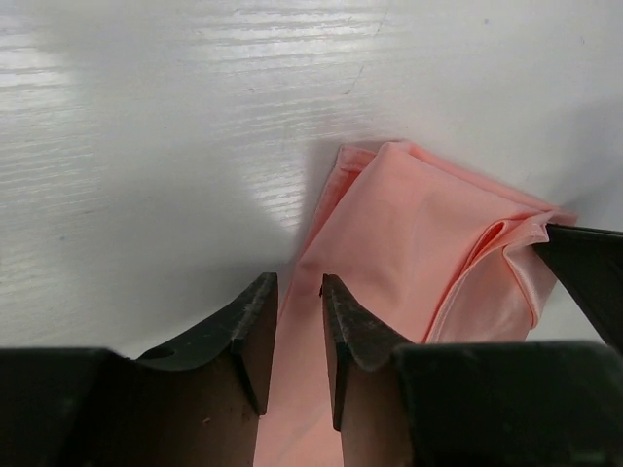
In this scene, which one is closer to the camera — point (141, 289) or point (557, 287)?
point (141, 289)

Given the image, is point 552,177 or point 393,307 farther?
point 552,177

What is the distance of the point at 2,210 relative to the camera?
4.34 inches

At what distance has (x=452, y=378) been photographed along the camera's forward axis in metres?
0.037

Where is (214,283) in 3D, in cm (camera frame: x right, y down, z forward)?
(-3.9, 1.7, 14.8)

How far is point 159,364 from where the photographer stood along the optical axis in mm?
66

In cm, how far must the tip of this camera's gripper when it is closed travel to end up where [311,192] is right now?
3.5

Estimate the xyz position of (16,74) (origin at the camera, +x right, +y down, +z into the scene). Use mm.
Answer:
(-79, -44, 101)

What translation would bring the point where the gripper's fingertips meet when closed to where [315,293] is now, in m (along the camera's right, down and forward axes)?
(0.007, 0.007, 0.015)

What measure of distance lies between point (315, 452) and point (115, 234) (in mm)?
152

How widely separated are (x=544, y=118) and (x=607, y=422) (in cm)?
19.7

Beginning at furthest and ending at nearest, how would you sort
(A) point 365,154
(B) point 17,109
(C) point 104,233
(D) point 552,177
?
(D) point 552,177
(A) point 365,154
(C) point 104,233
(B) point 17,109

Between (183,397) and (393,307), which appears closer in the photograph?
(183,397)

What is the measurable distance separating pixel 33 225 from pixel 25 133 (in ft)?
0.090

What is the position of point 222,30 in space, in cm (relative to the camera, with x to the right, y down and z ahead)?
(-2.8, -6.4, 11.6)

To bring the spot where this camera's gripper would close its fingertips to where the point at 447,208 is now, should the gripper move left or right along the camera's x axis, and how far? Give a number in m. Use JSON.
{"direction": "right", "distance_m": 0.068}

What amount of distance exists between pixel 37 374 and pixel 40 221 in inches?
4.02

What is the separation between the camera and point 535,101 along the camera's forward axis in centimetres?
18.1

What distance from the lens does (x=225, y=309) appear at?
0.108 meters

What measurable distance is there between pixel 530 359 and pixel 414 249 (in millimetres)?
147

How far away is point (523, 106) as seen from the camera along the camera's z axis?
17.9cm

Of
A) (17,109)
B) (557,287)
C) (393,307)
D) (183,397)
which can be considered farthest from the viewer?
(557,287)

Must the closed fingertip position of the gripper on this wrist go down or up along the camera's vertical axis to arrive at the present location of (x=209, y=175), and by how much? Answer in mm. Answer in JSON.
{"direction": "up", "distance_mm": 38}

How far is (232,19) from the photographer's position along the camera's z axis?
0.116 meters

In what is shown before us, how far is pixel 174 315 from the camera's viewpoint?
0.477 feet

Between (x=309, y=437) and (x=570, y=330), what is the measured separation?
0.709 ft

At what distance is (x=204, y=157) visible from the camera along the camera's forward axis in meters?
0.128
